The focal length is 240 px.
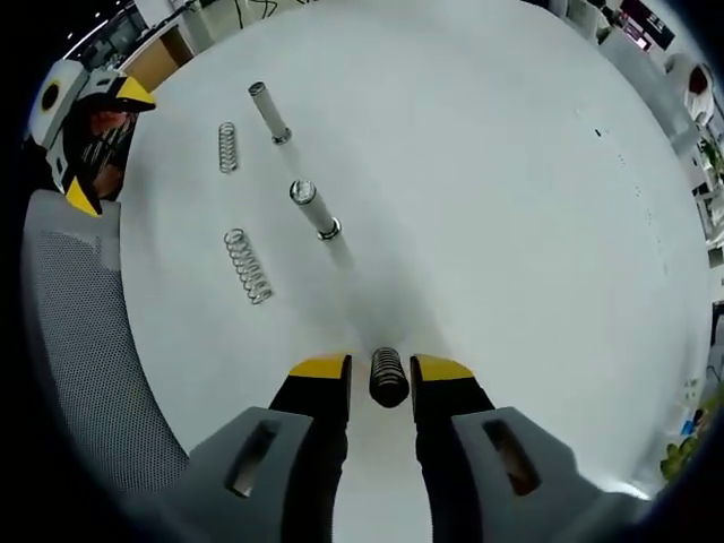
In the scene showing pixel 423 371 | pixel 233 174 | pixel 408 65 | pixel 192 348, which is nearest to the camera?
pixel 423 371

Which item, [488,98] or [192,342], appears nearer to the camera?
[192,342]

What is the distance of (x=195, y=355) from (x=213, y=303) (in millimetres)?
46

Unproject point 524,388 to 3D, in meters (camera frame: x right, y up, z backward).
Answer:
(0.109, -0.091, -0.128)

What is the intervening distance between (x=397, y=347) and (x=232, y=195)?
0.169m

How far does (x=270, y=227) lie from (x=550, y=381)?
0.239 metres

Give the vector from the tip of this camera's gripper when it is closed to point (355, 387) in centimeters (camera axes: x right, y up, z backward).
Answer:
(-1.4, -1.5, -0.7)

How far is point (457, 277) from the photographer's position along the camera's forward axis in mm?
149

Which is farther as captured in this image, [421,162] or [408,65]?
[408,65]

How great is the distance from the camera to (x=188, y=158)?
18.1 centimetres

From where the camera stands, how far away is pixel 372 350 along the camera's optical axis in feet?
0.456

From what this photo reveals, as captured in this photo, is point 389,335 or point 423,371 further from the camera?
point 389,335

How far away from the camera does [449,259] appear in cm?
15.2

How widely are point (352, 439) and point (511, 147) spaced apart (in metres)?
0.267

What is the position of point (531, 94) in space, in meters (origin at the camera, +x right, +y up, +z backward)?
(0.208, 0.219, -0.204)

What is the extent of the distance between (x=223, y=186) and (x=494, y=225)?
0.219 metres

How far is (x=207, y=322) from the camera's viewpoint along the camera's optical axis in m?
0.143

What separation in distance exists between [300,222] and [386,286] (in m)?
0.073

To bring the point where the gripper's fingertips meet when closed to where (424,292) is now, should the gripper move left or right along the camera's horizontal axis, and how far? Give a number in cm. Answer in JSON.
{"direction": "right", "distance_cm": 2.9}

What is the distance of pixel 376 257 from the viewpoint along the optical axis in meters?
0.153

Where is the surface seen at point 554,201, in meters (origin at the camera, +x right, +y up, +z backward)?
(0.163, 0.053, -0.164)

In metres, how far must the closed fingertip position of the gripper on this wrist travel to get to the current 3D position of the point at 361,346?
0.020

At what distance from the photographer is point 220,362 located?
0.445ft

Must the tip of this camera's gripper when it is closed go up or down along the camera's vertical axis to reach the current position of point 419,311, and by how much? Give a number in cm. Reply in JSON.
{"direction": "up", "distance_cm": 3.1}

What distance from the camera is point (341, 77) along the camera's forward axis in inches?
7.88

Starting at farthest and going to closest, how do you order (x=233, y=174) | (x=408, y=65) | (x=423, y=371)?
(x=408, y=65)
(x=233, y=174)
(x=423, y=371)

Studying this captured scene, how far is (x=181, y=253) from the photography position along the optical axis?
0.156 m
